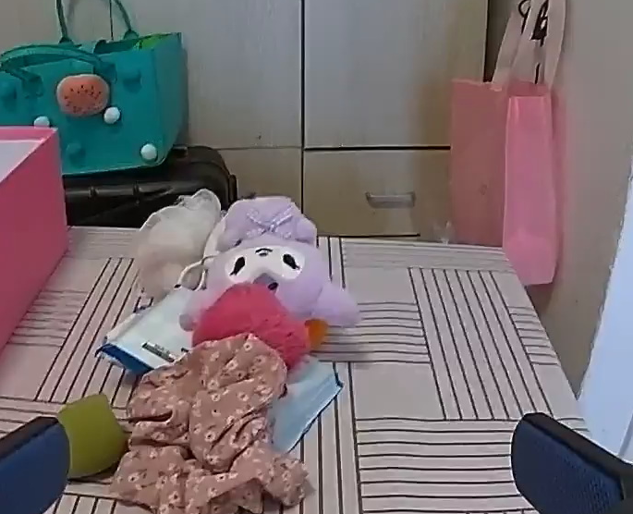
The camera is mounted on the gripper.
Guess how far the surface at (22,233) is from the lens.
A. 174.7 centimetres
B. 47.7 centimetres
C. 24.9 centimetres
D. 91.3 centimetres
B.
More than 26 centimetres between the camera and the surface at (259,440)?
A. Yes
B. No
A.
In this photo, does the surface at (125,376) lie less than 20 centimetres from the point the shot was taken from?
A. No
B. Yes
A.
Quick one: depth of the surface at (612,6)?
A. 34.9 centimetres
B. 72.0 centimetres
B.
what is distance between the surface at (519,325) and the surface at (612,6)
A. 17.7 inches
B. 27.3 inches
A.
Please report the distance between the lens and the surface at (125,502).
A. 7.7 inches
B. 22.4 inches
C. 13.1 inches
C.
